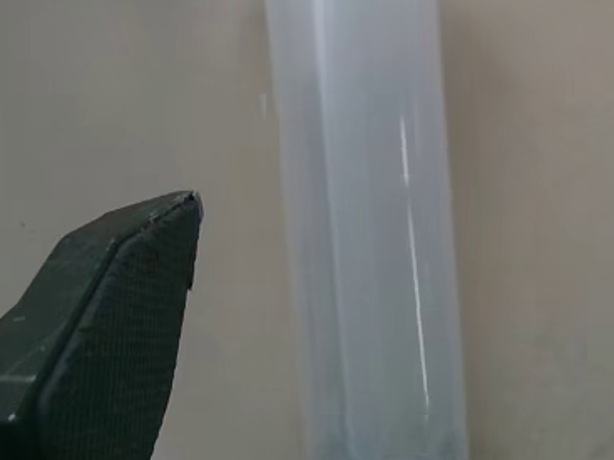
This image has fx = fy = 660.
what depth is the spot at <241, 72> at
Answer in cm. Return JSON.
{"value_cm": 13.1}
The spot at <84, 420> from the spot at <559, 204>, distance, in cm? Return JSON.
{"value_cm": 10.9}
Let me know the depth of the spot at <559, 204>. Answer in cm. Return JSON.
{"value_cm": 14.1}
